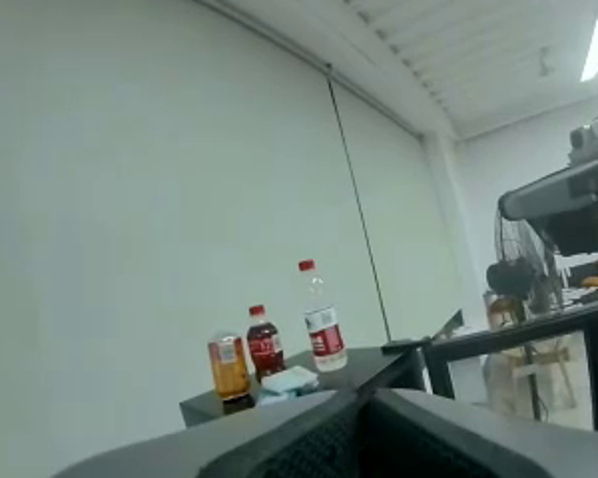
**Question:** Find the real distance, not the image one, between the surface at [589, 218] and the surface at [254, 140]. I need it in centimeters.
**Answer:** 119.9 centimeters or so.

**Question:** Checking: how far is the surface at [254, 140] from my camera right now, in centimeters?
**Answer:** Close to 123.3 centimeters.

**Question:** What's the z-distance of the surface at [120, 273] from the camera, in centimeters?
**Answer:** Looks like 76.3 centimeters.

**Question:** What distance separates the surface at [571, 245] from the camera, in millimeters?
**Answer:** Its depth is about 208 millimeters.

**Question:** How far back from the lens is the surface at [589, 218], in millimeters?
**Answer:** 188 millimeters, roughly.

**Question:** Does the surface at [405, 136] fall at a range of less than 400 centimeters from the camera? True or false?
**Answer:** True.

